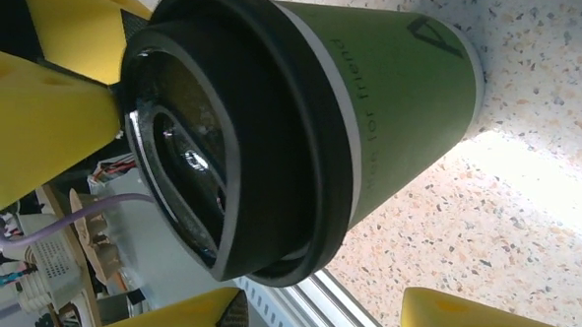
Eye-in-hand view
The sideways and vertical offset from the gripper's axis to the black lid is 1.8 cm left and 4.4 cm up.
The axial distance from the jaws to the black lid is 0.6 cm.
